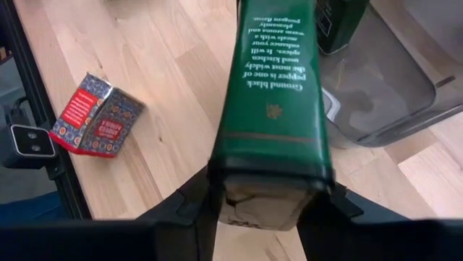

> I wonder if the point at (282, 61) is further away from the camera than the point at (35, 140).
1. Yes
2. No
2
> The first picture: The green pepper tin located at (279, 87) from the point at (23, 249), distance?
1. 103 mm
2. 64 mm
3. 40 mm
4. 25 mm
2
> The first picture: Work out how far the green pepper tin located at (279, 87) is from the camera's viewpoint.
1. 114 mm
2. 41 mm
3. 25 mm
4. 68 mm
4
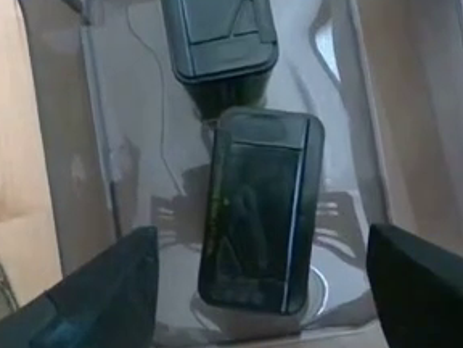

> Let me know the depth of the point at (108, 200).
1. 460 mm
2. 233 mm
2
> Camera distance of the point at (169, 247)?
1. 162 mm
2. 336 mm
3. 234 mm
3
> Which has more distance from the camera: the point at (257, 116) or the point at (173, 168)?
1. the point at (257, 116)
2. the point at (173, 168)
2
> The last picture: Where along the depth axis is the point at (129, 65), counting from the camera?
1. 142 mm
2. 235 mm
2
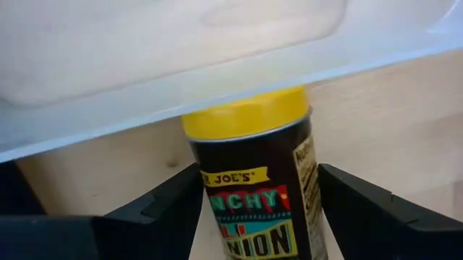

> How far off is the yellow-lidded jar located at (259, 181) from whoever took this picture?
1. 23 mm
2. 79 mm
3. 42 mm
2
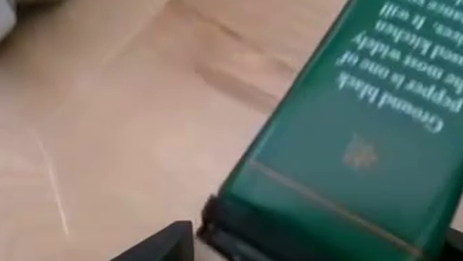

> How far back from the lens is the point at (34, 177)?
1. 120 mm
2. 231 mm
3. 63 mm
1
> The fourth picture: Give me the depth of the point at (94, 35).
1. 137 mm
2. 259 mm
1
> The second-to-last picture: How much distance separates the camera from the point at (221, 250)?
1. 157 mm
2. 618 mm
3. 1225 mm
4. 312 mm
1
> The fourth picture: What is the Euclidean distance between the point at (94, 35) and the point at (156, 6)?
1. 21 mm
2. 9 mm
1
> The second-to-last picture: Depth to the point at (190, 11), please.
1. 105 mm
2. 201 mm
1
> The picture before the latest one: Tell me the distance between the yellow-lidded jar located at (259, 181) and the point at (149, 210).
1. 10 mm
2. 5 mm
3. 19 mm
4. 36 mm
4
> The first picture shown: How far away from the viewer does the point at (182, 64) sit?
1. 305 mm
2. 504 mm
1
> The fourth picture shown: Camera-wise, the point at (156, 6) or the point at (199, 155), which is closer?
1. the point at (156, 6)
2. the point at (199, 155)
2
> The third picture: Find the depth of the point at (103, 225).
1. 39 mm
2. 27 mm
1
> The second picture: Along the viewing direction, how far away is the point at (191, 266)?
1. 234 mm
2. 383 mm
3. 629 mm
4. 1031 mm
1
